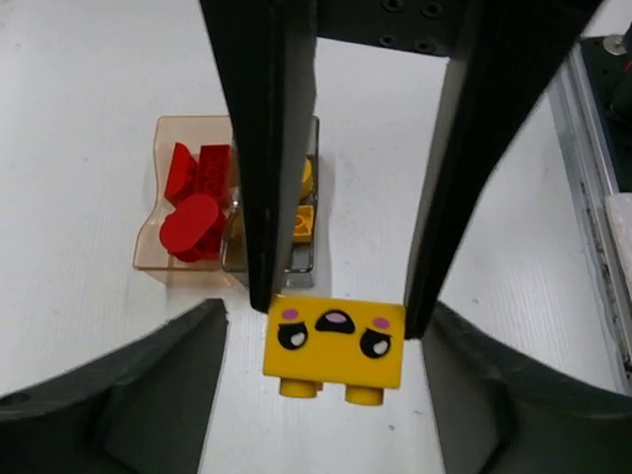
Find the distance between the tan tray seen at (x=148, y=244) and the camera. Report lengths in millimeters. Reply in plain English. The tan tray seen at (x=148, y=244) appears at a camera distance of 455 millimeters.
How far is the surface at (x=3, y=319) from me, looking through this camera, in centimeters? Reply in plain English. The estimated depth of the surface at (x=3, y=319) from the camera is 49 centimeters.
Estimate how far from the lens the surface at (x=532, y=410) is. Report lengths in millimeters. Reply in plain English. From the viewpoint of this photo, the surface at (x=532, y=410) is 62 millimeters away.
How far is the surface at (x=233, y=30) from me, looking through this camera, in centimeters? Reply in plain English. From the viewpoint of this photo, the surface at (x=233, y=30) is 8 centimeters away.
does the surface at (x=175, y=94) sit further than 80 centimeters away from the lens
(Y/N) N
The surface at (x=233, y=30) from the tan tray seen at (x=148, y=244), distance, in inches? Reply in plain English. The distance separating the surface at (x=233, y=30) and the tan tray seen at (x=148, y=244) is roughly 16 inches.
